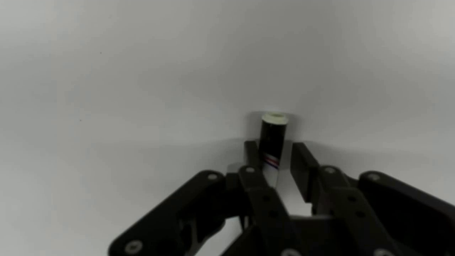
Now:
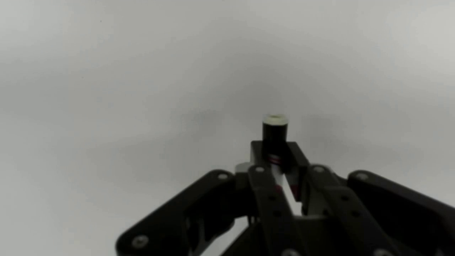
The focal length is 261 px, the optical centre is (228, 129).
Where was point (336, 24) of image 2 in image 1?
[408, 55]
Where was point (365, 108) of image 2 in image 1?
[436, 159]
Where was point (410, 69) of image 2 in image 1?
out of view
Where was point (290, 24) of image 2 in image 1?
[346, 55]
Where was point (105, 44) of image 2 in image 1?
[106, 82]
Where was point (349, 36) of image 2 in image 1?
[424, 70]
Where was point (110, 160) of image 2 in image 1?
[116, 215]
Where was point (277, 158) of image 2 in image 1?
moved
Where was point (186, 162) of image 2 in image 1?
hidden
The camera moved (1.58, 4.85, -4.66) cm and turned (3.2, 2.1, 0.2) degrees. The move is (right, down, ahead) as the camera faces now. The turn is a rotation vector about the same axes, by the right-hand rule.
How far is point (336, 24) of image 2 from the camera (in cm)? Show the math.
In image 1: (408, 55)
Lens distortion: small
With the camera's turn undone = (408, 55) rotated by (-3.2, -2.1, -0.2) degrees = (392, 71)
Disparity in x = 392 - 336 = 56 px
Pixels from centre = 392 - 228 = 164 px
Depth = (focal length * move right - pixels from centre * move ahead) / disparity = (261 * 1.58 - 164 * (-4.66)) / 56 = (412.38 - (-764.24)) / 56 = 1176.62 / 56 = 21.0 cm
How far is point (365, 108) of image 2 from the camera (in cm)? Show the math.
In image 1: (436, 159)
Lens distortion: small
With the camera's turn undone = (436, 159) rotated by (-3.2, -2.1, -0.2) degrees = (422, 172)
Disparity in y = 172 - 108 = 64 px
Pixels from centre = 172 - 129 = 43 px
Depth = (focal length * move down - pixels from centre * move ahead) / disparity = (261 * 4.85 - 43 * (-4.66)) / 64 = (1265.85 - (-200.38)) / 64 = 1466.23 / 64 = 22.9 cm
